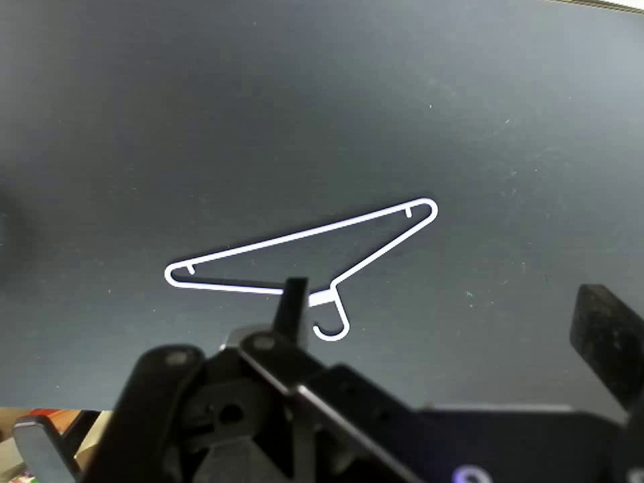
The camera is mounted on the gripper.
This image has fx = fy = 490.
1. Report the depth difference of the spot at 473,322 with respect to the spot at 257,223. Give it in cm. No need to be exact. Use a full sentence.
How much farther the spot at 473,322 is than the spot at 257,223 from the camera: 10 cm.
2. Between the spot at 107,291 and the spot at 286,303, which is at greater depth? Use a full sentence.
Of the spot at 107,291 and the spot at 286,303, the one with the larger depth is the spot at 107,291.
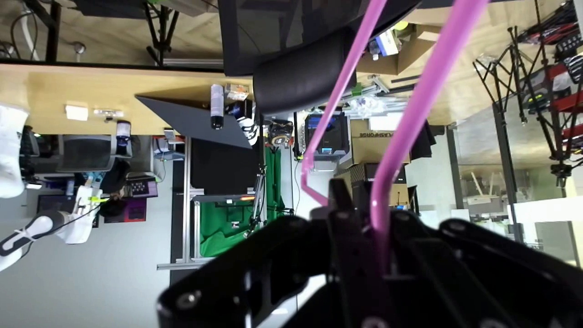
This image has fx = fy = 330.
3. Between the spot at 437,194 and the spot at 553,251, which is at greater depth? Use a full sentence.
Of the spot at 437,194 and the spot at 553,251, the one with the larger depth is the spot at 437,194.
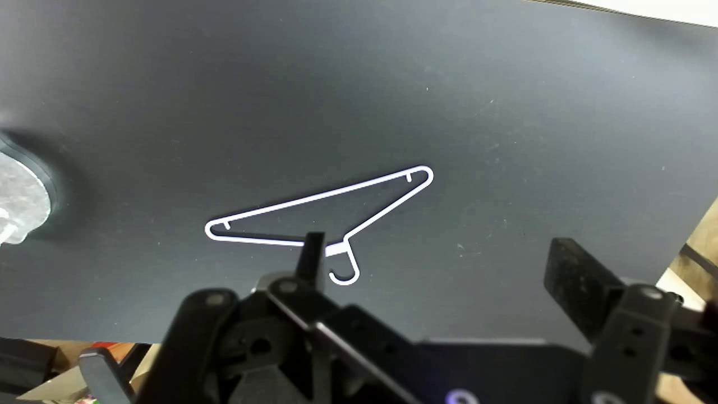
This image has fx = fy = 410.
4. Between the spot at 681,77 and the spot at 7,332, which is at greater depth? Use a full sentence.
Of the spot at 681,77 and the spot at 7,332, the one with the larger depth is the spot at 7,332.
